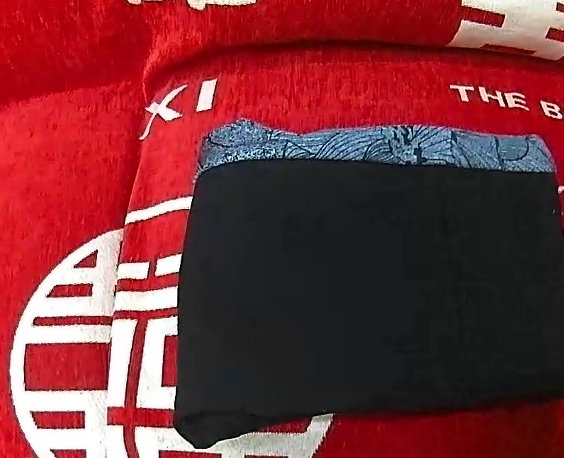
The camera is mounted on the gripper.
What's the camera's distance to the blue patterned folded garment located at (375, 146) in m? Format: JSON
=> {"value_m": 0.295}
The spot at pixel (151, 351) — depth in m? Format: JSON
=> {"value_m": 0.324}
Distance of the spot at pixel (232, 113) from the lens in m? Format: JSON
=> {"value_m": 0.434}
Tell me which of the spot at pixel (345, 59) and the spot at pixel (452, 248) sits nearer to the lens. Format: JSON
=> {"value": "spot at pixel (452, 248)"}
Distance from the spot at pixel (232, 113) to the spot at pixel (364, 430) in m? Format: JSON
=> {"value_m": 0.318}
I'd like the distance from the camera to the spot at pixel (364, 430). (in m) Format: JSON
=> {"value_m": 0.286}
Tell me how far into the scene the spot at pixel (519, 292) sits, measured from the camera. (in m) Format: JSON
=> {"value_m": 0.258}
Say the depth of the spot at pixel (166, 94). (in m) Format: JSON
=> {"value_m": 0.477}
